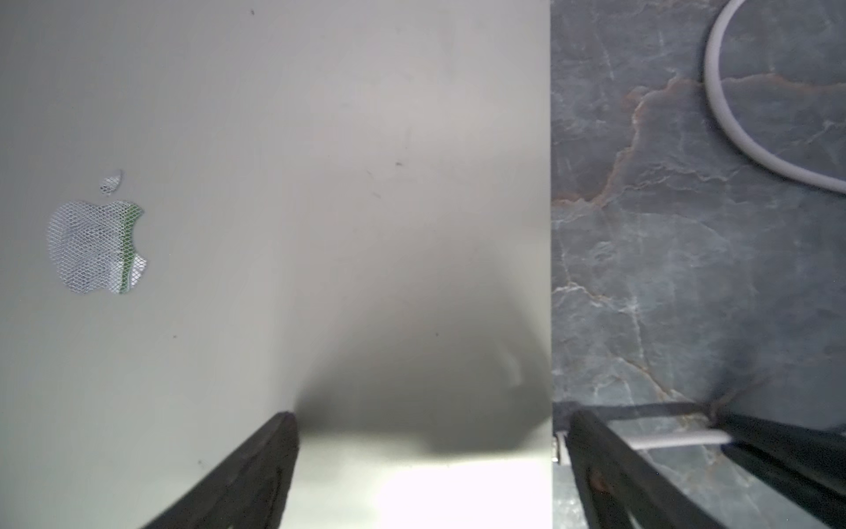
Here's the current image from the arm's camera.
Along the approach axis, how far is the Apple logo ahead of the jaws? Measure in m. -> About 0.024 m
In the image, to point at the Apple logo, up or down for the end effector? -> Up
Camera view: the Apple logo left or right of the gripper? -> Left
